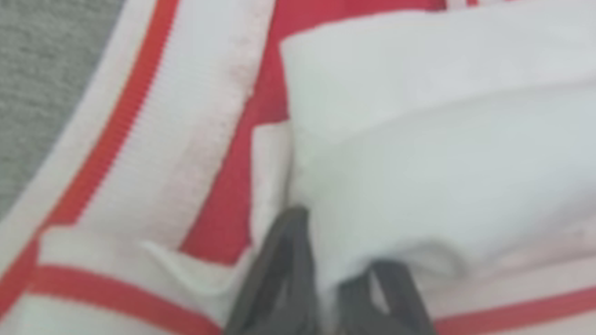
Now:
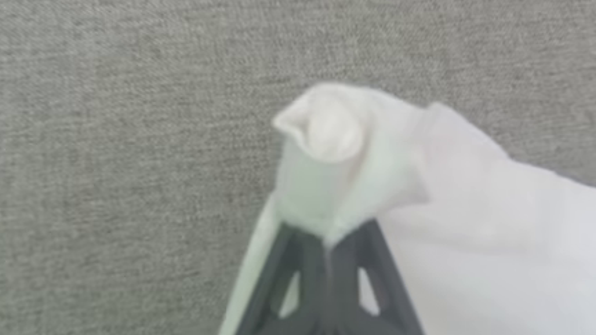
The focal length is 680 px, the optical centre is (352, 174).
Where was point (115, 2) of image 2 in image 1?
out of view
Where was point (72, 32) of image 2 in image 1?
out of view
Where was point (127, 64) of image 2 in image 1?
out of view
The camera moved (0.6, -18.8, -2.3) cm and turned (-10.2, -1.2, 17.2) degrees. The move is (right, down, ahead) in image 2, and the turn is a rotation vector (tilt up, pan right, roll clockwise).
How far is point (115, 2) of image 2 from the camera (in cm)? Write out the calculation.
Same point in image 1: out of view, so can't triangulate
Estimated depth ≈ 18.0 cm
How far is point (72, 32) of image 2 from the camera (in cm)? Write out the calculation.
Same point in image 1: out of view, so can't triangulate
Estimated depth ≈ 17.5 cm
